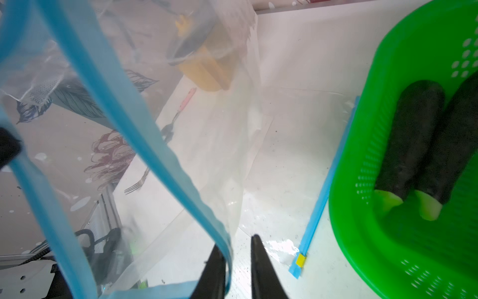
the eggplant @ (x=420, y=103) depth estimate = 19.0 centimetres
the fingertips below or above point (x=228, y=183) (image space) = below
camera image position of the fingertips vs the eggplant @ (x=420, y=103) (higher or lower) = lower
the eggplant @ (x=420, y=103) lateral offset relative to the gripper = 20.6 centimetres right
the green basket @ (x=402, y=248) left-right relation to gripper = right
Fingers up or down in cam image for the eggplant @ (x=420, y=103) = up
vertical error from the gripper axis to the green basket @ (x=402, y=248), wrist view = 8.6 centimetres down
